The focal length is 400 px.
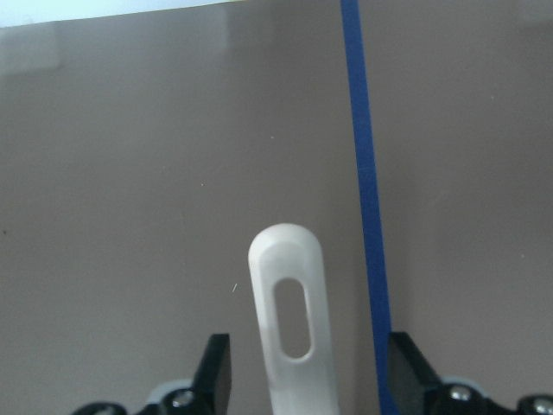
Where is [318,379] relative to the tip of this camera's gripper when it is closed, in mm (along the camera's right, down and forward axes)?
(9, 32, 50)

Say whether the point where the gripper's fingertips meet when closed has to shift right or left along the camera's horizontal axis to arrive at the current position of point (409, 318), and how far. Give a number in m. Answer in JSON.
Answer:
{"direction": "right", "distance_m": 0.057}

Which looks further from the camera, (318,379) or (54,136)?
(54,136)

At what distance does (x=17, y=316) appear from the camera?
0.748 ft

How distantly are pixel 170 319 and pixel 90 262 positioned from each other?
0.187ft

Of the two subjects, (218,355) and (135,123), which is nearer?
(218,355)

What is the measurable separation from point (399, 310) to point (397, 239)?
0.124 ft

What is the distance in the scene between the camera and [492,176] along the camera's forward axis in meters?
0.215

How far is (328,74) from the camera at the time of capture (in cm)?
22.8

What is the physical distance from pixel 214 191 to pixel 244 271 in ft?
0.157

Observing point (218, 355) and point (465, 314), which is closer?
point (218, 355)

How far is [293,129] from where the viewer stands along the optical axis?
0.743ft

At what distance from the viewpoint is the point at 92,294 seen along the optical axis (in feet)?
0.741

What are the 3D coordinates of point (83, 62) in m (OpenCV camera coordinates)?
(-0.117, -0.088, 0.241)

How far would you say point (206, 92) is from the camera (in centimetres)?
23.3

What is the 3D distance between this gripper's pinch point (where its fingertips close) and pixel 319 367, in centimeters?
5.8

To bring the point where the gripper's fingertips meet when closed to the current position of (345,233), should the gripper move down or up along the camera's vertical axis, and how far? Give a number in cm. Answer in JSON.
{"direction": "up", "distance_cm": 4.4}

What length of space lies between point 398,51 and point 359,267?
0.123m

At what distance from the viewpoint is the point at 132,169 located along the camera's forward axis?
23.2cm

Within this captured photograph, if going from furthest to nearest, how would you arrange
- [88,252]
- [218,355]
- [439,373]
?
[88,252] > [439,373] > [218,355]

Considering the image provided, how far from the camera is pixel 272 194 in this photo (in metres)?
0.223

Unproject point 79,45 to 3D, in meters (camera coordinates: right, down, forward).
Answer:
(-0.120, -0.099, 0.242)

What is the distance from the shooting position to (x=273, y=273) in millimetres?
218

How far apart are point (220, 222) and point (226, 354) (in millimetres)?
96

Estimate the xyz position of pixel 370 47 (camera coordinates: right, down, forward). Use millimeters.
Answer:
(52, -92, 227)

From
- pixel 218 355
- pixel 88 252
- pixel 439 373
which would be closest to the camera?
pixel 218 355

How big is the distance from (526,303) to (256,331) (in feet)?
0.465
